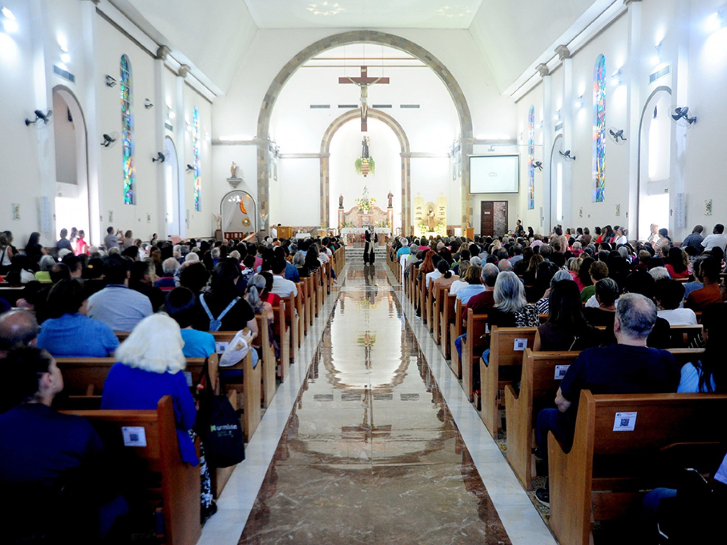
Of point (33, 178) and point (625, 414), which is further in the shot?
point (33, 178)

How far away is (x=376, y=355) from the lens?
6.40 meters

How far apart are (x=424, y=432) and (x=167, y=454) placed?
6.92ft

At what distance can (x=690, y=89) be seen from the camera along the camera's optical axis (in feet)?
33.9

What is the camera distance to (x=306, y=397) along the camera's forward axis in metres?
4.92

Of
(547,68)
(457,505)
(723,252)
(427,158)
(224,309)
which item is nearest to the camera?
(457,505)

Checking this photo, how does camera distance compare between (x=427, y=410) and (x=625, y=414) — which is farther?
(x=427, y=410)

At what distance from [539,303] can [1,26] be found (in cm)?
874

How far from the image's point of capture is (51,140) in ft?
34.0

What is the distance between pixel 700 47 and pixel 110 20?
1116 centimetres

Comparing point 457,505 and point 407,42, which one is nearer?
point 457,505

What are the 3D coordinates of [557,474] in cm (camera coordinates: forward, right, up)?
(270, 86, -89)

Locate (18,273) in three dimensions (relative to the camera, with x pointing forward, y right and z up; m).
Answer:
(6.30, -3.49, -0.01)

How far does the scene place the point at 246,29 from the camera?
64.8ft

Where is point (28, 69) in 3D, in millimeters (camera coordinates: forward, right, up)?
(9750, -5247, 3183)

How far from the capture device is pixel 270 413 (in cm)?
451

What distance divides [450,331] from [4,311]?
3.92 metres

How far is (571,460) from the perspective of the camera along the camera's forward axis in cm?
250

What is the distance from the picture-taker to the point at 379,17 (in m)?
20.0

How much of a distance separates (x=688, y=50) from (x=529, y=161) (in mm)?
9885

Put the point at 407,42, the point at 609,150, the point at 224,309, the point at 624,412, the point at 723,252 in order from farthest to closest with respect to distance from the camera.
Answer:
1. the point at 407,42
2. the point at 609,150
3. the point at 723,252
4. the point at 224,309
5. the point at 624,412

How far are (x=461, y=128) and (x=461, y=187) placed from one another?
2098 mm

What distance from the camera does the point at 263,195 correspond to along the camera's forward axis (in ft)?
71.6
